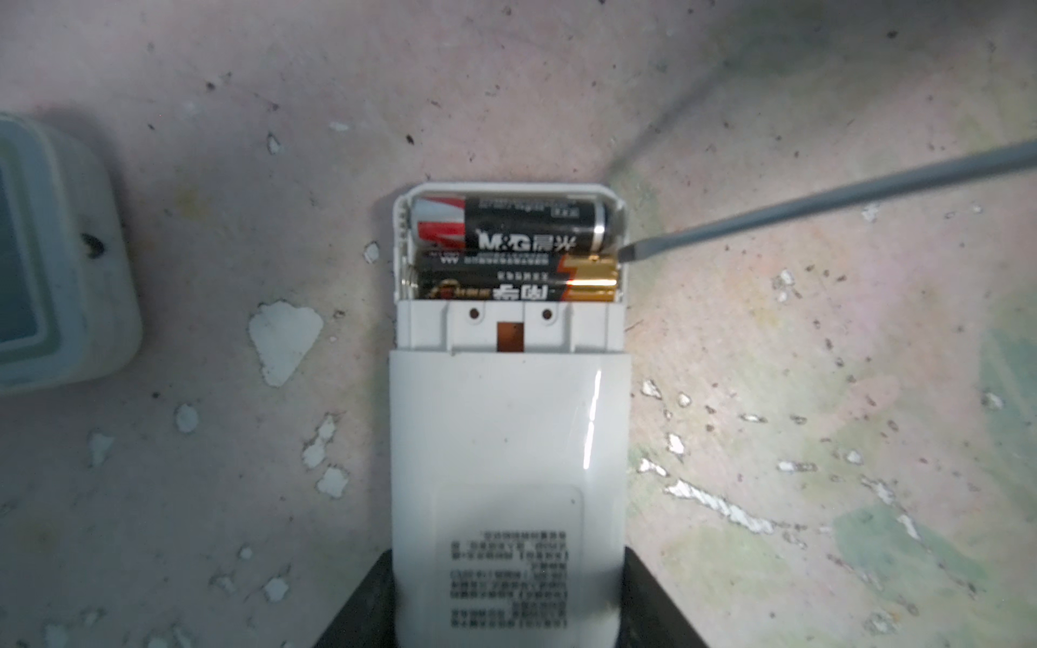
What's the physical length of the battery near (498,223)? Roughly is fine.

46 mm.

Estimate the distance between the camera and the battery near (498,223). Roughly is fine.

84 mm.

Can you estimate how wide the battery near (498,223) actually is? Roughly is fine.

12 mm.

